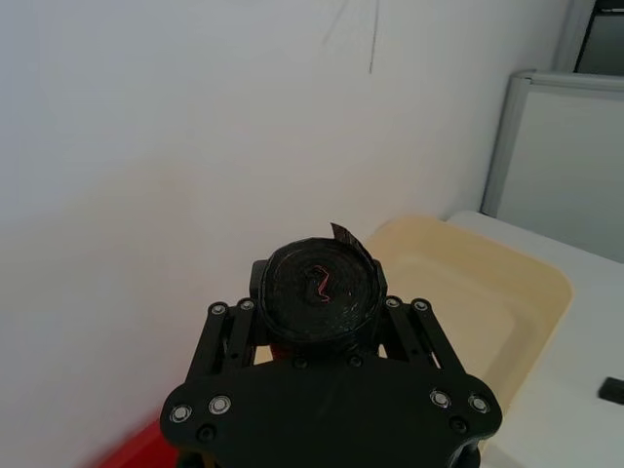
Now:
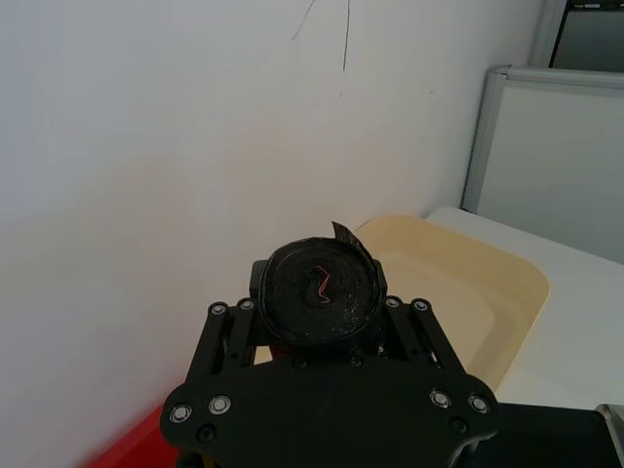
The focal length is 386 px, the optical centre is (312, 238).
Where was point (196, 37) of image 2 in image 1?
[229, 40]
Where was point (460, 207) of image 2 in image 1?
[480, 211]
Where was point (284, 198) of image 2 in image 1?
[307, 198]
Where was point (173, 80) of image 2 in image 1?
[205, 81]
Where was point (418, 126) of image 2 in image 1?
[440, 129]
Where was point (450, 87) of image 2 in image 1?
[473, 90]
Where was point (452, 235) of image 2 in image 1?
[473, 239]
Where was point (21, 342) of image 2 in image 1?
[57, 330]
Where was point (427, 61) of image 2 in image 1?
[451, 65]
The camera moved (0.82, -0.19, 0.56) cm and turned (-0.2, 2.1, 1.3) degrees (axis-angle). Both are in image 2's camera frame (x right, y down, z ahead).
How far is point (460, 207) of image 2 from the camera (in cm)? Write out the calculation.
Match in image 1: (480, 211)
Lens distortion: small
Corrected for the turn = (480, 211) rotated by (0.2, -2.1, -1.3) degrees = (463, 206)
Disparity in x = 463 - 460 = 3 px, too small to triangulate
Depth by eye ≈ 88.6 cm
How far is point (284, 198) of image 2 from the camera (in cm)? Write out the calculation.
Match in image 1: (307, 198)
Lens distortion: small
Corrected for the turn = (307, 198) rotated by (0.2, -2.1, -1.3) degrees = (292, 197)
Disparity in x = 292 - 284 = 8 px, too small to triangulate
Depth by eye ≈ 41.6 cm
